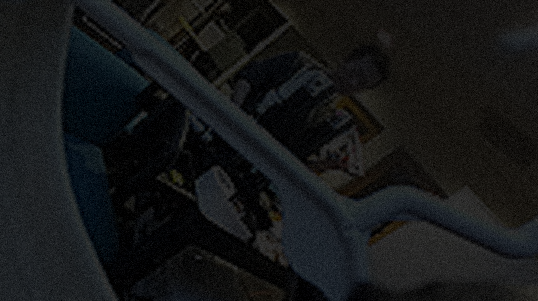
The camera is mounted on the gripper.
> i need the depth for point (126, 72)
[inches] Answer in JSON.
{"result_in": 39.8}
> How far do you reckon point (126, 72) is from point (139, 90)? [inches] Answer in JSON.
{"result_in": 3.0}
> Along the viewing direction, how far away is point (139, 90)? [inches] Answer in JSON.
{"result_in": 41.5}
